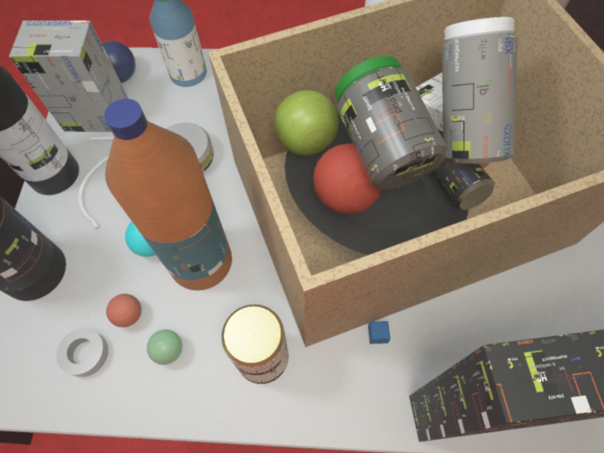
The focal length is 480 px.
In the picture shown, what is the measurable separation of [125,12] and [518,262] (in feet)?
6.246

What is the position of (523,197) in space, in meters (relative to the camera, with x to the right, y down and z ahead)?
(0.318, -0.042, 0.699)

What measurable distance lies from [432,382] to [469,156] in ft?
0.793

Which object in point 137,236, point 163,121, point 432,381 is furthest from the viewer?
point 163,121

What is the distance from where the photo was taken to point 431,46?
0.654m

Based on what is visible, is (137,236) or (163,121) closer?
(137,236)

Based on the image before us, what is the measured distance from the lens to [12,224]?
0.541 m

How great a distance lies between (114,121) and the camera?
38.1 cm

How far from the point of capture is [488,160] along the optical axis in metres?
0.525

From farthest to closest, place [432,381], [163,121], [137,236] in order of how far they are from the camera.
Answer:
[163,121], [137,236], [432,381]

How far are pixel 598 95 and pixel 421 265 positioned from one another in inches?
11.26

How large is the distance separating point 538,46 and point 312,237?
37.3 centimetres

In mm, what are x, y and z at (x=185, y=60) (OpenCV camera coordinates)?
(-183, -261, 753)

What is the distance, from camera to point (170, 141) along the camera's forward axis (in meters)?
0.428

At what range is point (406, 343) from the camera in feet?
2.000

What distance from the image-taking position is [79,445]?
1242mm

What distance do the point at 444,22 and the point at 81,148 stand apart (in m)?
0.561

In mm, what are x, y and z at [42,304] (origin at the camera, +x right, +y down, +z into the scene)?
(-347, 105, 637)

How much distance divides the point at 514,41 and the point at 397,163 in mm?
188

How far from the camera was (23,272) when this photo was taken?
1.906 feet

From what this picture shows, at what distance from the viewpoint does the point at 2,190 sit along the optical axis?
3.615 ft

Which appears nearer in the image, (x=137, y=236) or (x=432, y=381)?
(x=432, y=381)
